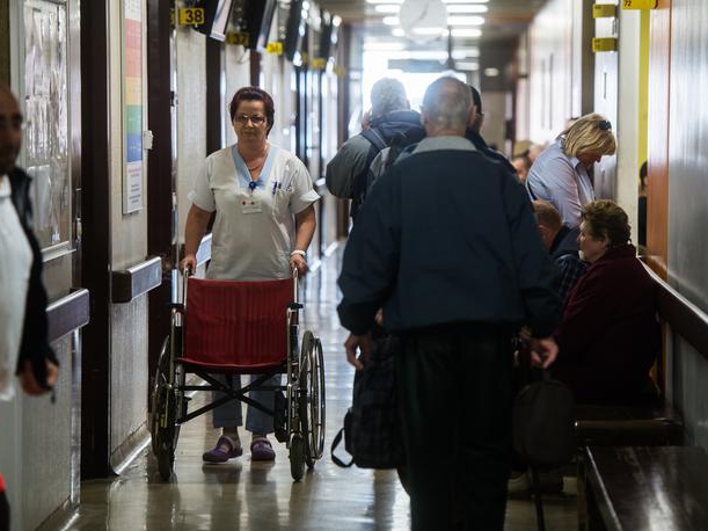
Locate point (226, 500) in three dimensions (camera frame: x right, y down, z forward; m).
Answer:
(-0.49, 0.90, 9.67)

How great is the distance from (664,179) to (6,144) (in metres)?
5.69

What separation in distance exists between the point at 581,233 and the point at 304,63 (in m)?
16.1

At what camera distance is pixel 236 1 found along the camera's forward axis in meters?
16.4

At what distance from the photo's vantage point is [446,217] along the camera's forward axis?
23.0 feet

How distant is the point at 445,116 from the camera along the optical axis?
7243mm

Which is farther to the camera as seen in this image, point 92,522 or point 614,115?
point 614,115

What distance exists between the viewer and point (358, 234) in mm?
7135

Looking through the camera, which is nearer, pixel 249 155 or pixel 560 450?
pixel 560 450

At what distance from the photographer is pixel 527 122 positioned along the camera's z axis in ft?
127

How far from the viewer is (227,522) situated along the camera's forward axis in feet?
29.9

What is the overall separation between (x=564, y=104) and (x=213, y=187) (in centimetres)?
1281

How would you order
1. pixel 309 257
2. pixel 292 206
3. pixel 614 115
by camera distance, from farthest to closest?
pixel 309 257 > pixel 614 115 > pixel 292 206

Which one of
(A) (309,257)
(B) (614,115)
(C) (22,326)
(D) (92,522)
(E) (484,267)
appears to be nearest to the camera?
(C) (22,326)

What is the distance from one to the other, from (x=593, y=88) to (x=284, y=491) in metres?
9.18

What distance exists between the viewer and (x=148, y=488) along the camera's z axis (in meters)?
10.0

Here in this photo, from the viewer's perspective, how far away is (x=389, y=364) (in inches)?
292

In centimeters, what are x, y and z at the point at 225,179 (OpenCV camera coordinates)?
(-54, -36, 1056)

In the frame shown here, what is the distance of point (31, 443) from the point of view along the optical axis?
27.2 feet

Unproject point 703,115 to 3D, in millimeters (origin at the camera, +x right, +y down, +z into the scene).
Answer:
(1201, -515, 8633)

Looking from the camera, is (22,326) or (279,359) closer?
(22,326)

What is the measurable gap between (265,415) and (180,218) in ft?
10.5

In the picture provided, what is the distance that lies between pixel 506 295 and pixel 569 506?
2.68 metres
